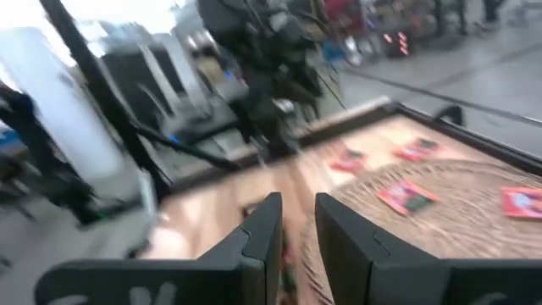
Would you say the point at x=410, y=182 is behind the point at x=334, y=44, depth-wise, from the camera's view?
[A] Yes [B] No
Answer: B
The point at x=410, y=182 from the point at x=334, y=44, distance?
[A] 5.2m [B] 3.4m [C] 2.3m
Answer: A
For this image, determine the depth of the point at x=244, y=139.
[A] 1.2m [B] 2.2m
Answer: A
